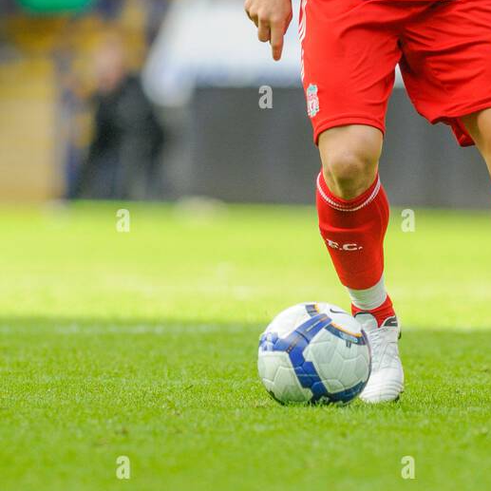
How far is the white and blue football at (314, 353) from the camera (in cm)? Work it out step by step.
Edge pixels: (257, 354), (371, 355)
Physical size ≈ 29.3 cm
Size in pixels = √((371 − 257)² + (355 − 354)²) = 114 px
Focal length ≈ 2120 px
Depth = focal length × physical size ÷ size in pixels = 2120 × 29.3 ÷ 114 = 544.9 cm
